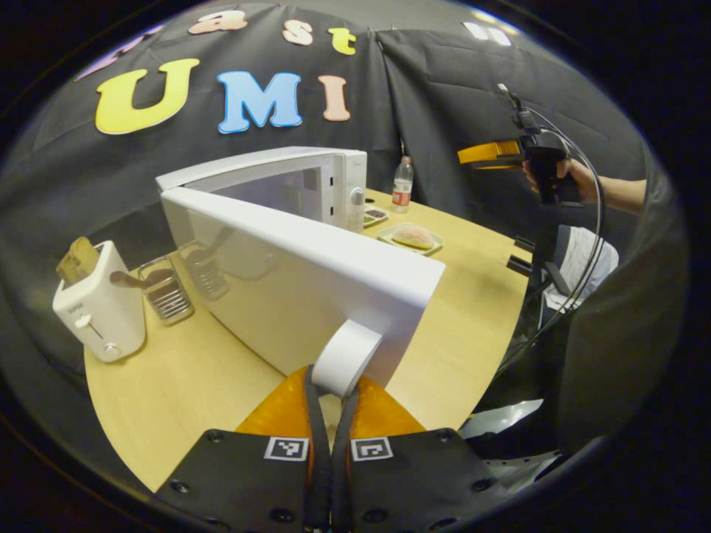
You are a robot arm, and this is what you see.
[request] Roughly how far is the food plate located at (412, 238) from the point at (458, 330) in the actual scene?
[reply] approx 33.3 centimeters
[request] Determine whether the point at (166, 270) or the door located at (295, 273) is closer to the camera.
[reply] The door located at (295, 273) is the nearer one.
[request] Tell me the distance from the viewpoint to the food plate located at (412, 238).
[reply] 65.0 centimeters from the camera.
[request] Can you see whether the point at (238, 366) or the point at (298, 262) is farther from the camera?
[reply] The point at (238, 366), it's more distant.
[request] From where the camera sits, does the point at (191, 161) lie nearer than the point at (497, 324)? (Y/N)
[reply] N
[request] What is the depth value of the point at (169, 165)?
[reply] That's 46.9 centimeters.
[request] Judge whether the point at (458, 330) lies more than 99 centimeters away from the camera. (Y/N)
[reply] N
